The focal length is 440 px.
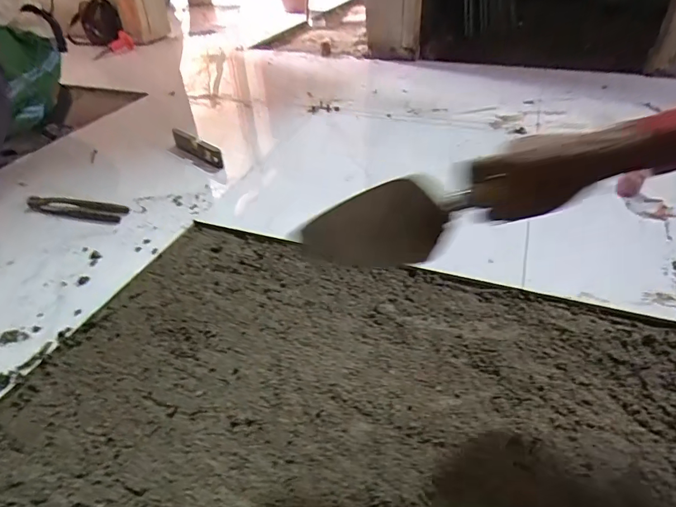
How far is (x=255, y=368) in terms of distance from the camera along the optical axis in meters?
0.584

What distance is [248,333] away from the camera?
636 millimetres

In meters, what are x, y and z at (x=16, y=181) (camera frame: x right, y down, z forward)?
(-0.717, -0.160, 0.985)

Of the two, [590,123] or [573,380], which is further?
[590,123]

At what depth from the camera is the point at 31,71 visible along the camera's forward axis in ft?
3.528

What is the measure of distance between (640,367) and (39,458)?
73.1cm

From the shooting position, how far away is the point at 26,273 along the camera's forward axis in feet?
2.453

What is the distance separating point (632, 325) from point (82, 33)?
2.583m

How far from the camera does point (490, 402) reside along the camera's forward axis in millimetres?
536

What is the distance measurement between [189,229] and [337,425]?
0.497 meters

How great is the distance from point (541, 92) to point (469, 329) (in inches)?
37.01

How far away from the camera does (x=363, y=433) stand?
510 mm

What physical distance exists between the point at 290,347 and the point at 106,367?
24.9cm

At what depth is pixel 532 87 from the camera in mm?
1310

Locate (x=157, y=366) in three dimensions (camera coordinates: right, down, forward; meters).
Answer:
(-0.242, 0.152, 0.592)

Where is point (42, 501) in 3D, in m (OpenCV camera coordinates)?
(-0.307, 0.258, 0.460)

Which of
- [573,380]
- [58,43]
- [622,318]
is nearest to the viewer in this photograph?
[573,380]

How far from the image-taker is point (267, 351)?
0.608 m

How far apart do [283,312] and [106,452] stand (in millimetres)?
280

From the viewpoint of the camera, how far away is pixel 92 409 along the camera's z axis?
54.5cm

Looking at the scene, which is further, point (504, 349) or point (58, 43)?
point (58, 43)

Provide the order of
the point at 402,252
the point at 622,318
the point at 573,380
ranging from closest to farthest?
the point at 402,252 → the point at 573,380 → the point at 622,318

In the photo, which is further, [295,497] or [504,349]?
[504,349]
